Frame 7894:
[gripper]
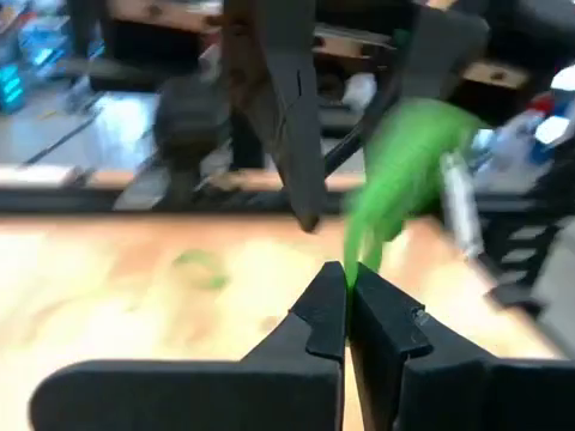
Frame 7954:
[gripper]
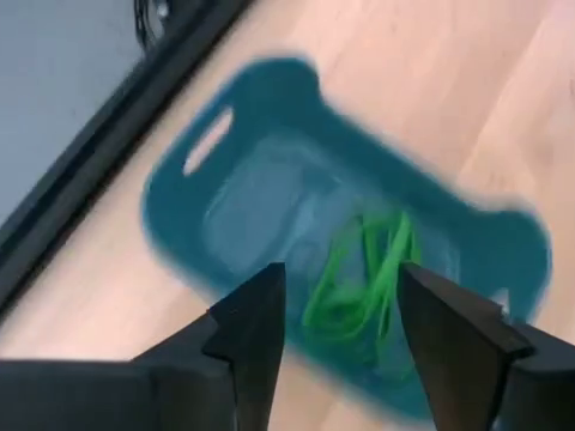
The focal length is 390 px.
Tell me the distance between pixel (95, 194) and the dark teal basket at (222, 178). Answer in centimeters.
6.6 centimetres

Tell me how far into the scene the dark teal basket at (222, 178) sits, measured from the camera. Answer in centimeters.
19.6 centimetres

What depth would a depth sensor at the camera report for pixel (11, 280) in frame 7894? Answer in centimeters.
40.0 centimetres

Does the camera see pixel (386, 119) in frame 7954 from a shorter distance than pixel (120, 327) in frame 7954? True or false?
False

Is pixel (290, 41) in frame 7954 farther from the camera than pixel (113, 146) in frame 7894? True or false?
False

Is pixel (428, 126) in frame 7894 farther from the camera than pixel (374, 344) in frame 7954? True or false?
False

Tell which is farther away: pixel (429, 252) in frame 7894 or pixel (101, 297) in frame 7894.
Pixel (429, 252) in frame 7894

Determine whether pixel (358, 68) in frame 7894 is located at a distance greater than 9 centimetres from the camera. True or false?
True

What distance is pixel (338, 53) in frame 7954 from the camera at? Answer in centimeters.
22.9 centimetres

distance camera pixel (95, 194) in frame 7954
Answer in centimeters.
20.3 centimetres

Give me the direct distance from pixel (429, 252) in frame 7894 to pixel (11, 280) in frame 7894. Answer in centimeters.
47.0 centimetres

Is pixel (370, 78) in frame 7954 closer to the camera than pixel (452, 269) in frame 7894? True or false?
True

